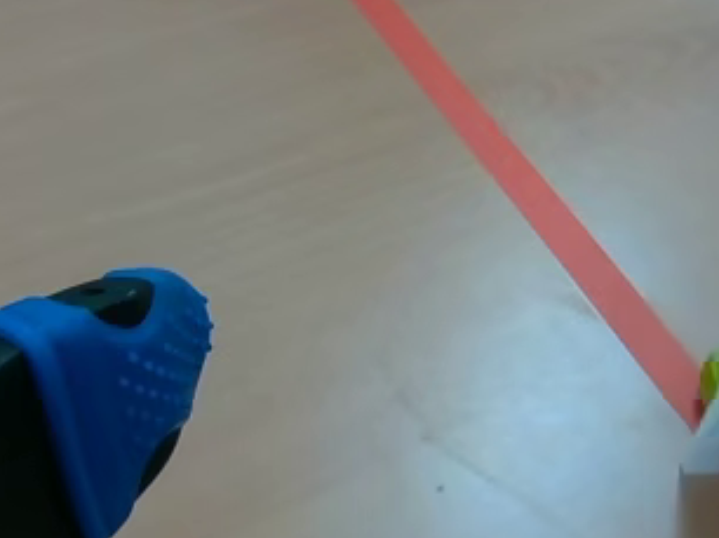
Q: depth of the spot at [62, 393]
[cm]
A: 9.3 cm.
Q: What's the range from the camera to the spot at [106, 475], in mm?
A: 101 mm.
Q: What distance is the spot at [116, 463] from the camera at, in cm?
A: 10.2 cm.
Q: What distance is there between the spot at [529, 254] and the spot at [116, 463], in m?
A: 0.300 m.
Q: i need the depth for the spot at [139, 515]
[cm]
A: 32.9 cm.
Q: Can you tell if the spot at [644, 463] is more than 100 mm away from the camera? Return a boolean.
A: True
